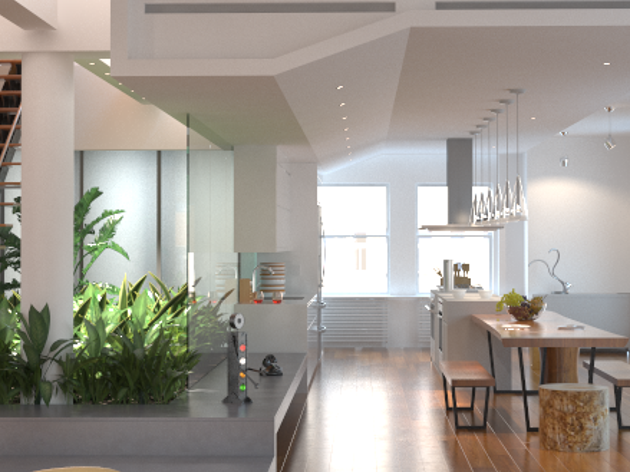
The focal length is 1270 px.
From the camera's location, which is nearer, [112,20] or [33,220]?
[112,20]

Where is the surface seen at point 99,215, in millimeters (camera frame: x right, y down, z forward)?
(-1907, -179, 11316)

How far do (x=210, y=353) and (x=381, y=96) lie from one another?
240 centimetres

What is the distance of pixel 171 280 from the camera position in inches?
486

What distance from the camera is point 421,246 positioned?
16.8 meters

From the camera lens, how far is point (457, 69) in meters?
8.46

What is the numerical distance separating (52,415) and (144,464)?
2.41 ft

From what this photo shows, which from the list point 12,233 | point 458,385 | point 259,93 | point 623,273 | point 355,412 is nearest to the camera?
point 259,93

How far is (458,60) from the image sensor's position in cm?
806

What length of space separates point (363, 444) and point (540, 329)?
1.88 m

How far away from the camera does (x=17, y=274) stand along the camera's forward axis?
12.4 m

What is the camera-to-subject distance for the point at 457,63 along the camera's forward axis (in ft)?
26.9

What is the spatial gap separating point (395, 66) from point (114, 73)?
2.12 meters

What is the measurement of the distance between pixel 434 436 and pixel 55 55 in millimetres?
3684

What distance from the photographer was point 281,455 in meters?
8.23

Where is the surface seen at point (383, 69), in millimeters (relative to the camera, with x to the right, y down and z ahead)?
(443, -1070, 8152)

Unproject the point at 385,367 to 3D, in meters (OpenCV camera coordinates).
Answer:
(0.77, 1.44, 13.95)

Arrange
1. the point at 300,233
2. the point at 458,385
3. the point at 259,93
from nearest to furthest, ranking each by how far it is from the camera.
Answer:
the point at 259,93 → the point at 458,385 → the point at 300,233

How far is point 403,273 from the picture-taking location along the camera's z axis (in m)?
16.7

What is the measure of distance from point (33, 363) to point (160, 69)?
7.11 ft

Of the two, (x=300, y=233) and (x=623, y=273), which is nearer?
(x=300, y=233)

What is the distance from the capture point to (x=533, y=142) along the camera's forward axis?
1467 centimetres

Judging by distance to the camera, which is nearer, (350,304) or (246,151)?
(246,151)
